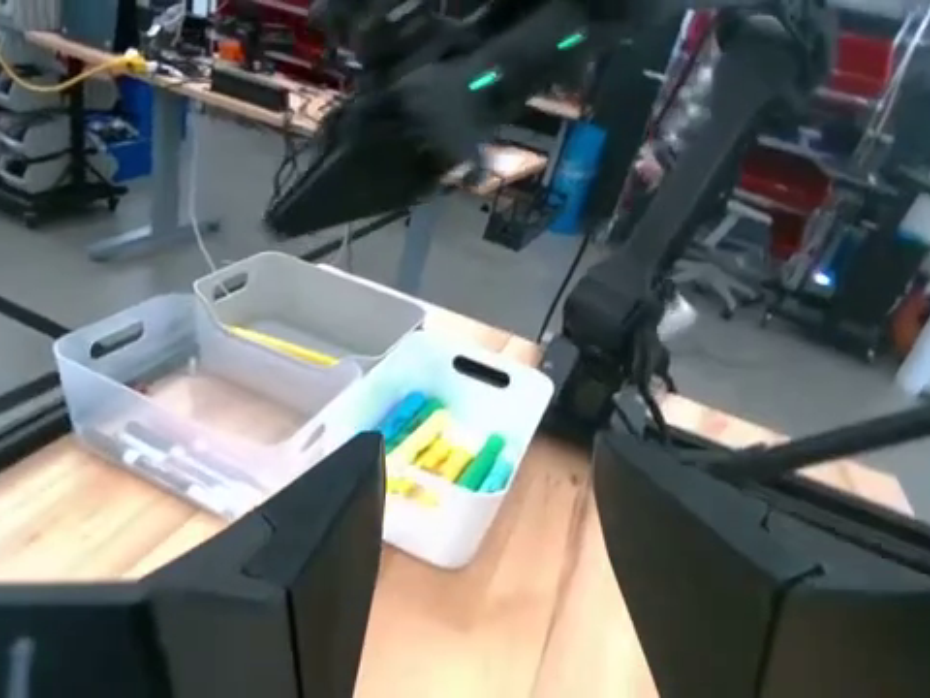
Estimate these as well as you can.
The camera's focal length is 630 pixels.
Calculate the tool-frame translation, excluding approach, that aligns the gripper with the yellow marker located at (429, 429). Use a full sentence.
The in-plane displacement from the gripper axis to the yellow marker located at (429, 429) amounts to 0.019 m to the left and 0.194 m down.
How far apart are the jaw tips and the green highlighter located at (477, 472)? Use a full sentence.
The gap from the gripper tips to the green highlighter located at (477, 472) is around 0.420 m.
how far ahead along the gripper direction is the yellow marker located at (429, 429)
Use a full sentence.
Only counting the approach direction, the yellow marker located at (429, 429) is forward of the fingertip plane by 0.399 m.
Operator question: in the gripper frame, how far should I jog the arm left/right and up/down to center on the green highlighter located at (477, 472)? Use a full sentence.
In the end effector's frame, pointing the fingers straight at the green highlighter located at (477, 472) calls for a shift of 0.022 m to the right and 0.214 m down.
